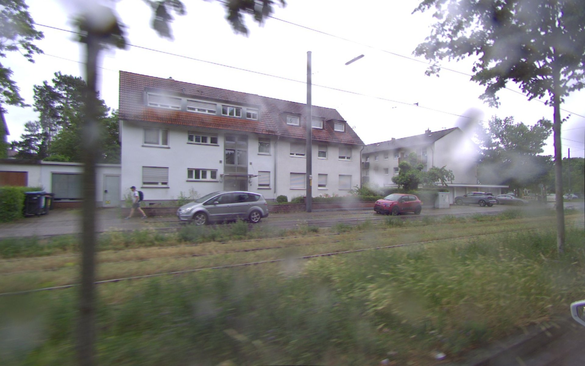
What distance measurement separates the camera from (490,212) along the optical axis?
19153mm

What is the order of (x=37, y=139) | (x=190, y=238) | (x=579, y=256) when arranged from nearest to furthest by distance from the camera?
(x=579, y=256) < (x=190, y=238) < (x=37, y=139)

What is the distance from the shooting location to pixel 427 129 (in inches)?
2173

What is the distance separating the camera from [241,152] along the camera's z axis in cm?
2660

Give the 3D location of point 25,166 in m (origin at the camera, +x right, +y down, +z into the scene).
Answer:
(-17.34, -1.14, 19.32)

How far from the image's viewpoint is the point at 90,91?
197 cm

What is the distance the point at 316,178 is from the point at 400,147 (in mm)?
29200

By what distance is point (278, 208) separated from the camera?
21.3 m

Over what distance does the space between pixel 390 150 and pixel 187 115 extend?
40366 millimetres

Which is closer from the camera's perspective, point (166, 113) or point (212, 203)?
point (212, 203)

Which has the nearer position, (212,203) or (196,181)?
(212,203)

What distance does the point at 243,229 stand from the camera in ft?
35.0

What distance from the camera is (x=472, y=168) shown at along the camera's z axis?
52010 mm

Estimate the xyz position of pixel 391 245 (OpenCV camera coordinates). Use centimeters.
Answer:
(281, 165, 865)

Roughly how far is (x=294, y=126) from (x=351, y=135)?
675cm

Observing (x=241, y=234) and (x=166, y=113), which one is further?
(x=166, y=113)

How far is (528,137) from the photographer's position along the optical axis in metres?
43.7

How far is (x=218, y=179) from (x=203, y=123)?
4.36m

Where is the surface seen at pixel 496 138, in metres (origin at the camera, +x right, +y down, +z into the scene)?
(32.66, -7.29, 48.47)

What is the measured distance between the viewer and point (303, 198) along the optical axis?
22688mm

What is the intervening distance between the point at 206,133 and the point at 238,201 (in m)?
10.6

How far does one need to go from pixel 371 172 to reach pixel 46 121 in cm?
5714

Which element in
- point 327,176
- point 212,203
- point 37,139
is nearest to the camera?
point 212,203
